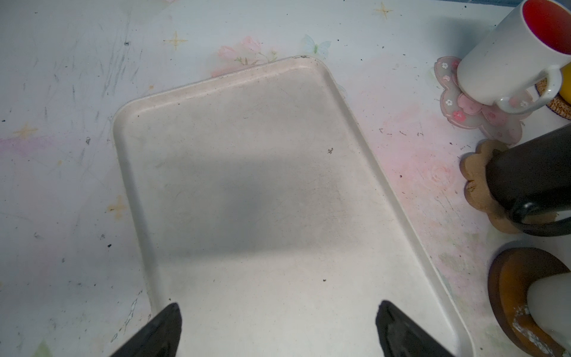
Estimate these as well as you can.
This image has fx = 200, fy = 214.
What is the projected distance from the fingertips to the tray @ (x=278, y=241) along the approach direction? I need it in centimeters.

Around 10.5 centimeters forward.

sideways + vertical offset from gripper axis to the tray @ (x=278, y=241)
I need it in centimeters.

To line the gripper up with the tray @ (x=278, y=241) in its own frame, it should move 0.1 centimeters left and 5.4 centimeters down.

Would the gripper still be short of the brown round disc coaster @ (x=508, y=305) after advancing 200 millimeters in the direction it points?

No

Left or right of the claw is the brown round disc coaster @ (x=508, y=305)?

That's right.

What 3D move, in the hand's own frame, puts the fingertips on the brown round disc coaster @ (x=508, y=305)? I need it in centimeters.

The gripper should go 24.6 centimeters right, 11.0 centimeters down and 7.6 centimeters forward.

